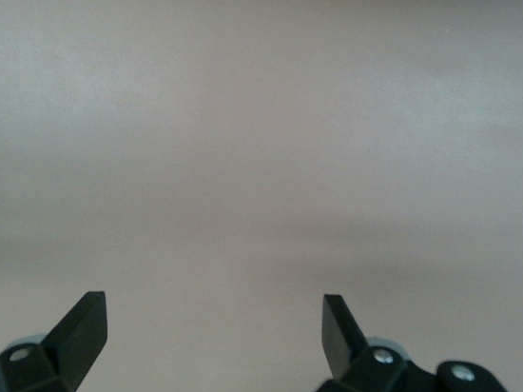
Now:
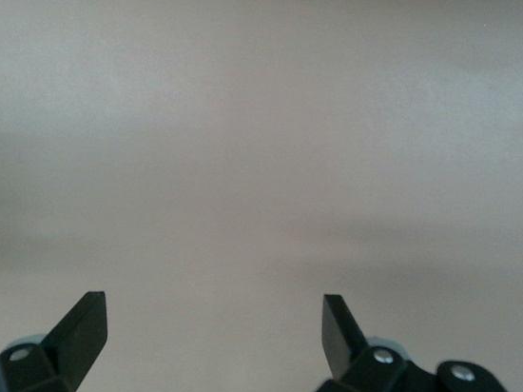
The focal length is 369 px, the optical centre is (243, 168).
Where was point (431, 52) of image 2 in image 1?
[396, 56]
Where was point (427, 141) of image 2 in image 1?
[393, 142]
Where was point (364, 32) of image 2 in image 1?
[333, 35]
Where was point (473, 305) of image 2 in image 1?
[436, 301]
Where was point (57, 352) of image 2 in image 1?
on the gripper
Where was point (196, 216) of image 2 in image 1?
[165, 216]
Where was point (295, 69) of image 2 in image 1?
[265, 70]
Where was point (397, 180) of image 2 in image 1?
[365, 180]
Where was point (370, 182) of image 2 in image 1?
[338, 182]
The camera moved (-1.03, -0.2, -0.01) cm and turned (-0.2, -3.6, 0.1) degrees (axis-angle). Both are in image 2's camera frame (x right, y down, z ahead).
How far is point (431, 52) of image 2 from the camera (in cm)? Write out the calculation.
In image 1: (396, 56)
Lens distortion: small
Corrected for the turn = (396, 56) rotated by (0.2, 3.6, -0.1) degrees = (424, 51)
Disparity in x = 424 − 431 = -7 px, too small to triangulate
Depth by eye ≈ 53.8 cm
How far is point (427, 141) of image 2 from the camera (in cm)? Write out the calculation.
In image 1: (393, 142)
Lens distortion: small
Corrected for the turn = (393, 142) rotated by (0.2, 3.6, -0.1) degrees = (421, 140)
Disparity in x = 421 − 427 = -6 px, too small to triangulate
Depth by eye ≈ 54.8 cm
